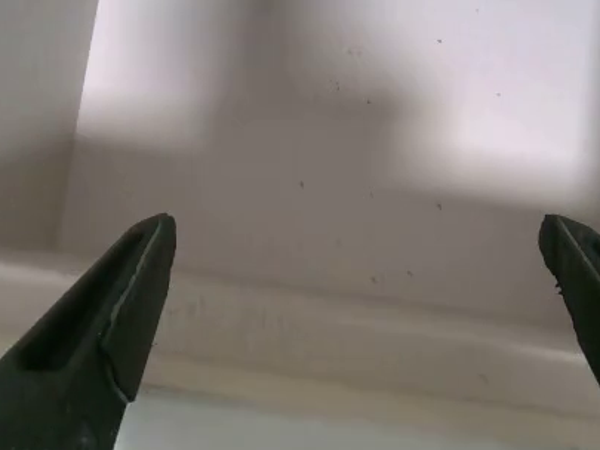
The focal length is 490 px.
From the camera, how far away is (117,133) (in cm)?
29.3

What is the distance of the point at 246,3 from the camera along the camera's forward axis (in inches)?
11.18

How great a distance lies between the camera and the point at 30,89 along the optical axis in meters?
0.250

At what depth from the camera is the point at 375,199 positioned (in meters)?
0.285

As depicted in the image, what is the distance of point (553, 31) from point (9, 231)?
1.035ft

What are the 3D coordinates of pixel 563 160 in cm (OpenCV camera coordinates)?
(15.7, -3.8, 28.1)

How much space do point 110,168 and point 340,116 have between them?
139mm

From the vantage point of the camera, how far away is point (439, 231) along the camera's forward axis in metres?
0.283

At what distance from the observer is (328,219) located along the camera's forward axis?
287 mm

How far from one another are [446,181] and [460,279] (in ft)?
0.192

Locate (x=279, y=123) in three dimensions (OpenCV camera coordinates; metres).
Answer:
(-0.012, -0.059, 0.287)

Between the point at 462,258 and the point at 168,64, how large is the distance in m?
0.207

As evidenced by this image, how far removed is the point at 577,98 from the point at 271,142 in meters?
0.183

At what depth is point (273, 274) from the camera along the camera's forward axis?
29.0 centimetres

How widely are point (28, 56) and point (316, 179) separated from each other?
0.158 metres

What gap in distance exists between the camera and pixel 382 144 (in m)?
0.284

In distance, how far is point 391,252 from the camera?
11.22 inches

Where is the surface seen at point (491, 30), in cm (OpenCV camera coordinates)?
(11.1, -11.3, 27.8)
